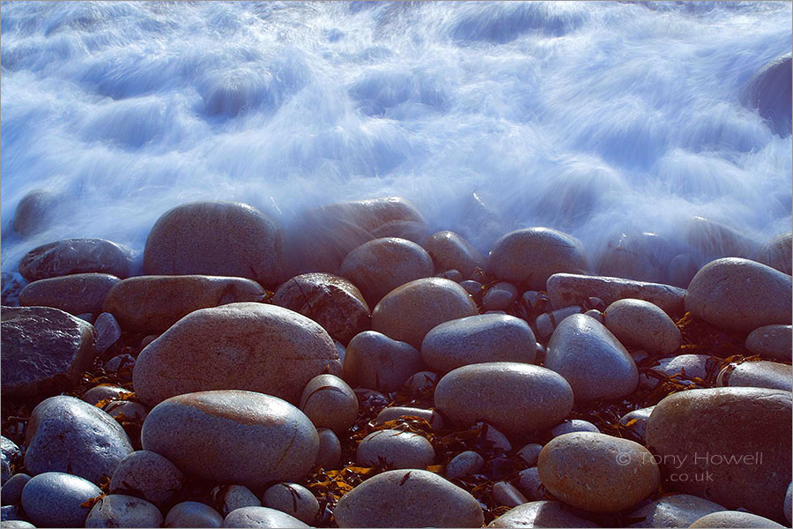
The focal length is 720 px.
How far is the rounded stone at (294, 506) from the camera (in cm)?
254.1
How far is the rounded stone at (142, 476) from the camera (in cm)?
252.3
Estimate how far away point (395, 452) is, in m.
2.842
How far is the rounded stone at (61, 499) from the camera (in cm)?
245.7
